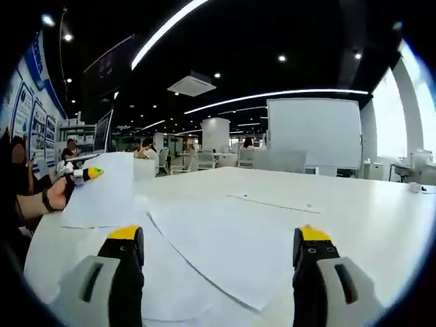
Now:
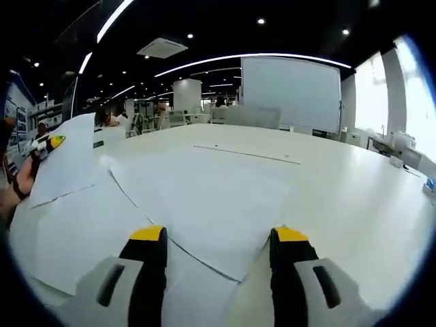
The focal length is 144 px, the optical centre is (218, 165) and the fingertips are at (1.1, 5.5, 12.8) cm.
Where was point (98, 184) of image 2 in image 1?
[138, 224]
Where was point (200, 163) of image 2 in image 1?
[233, 215]
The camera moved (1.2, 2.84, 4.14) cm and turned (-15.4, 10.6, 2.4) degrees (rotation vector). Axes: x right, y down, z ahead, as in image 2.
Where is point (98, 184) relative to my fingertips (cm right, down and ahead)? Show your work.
Match in image 1: (138, 224)
Lens distortion: too large to triangulate
Depth by eye ~ 18.6 cm
Right of the camera ~ -21.2 cm
Down from the camera ~ 3.4 cm
Offset = (right, down, depth) - fingertips = (-21.2, 3.4, 18.6) - (1.1, 5.5, 12.8) = (-22.3, -2.1, 5.8) cm
If I closed now, would that point be between the fingertips? no
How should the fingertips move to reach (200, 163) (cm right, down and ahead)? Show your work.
Match in image 1: (233, 215)
Lens distortion: too large to triangulate
Depth by eye ~ 28.5 cm
Right of the camera = (x - centre x) * depth / focal length = (200 - 218) * 28.5 / 144 = -3.6 cm
Down from the camera = (y - centre y) * depth / focal length = (163 - 165) * 28.5 / 144 = -0.4 cm
Offset = (right, down, depth) - fingertips = (-3.6, -0.4, 28.5) - (1.1, 5.5, 12.8) = (-4.7, -5.9, 15.7) cm
If I closed now, would that point be between the fingertips? no
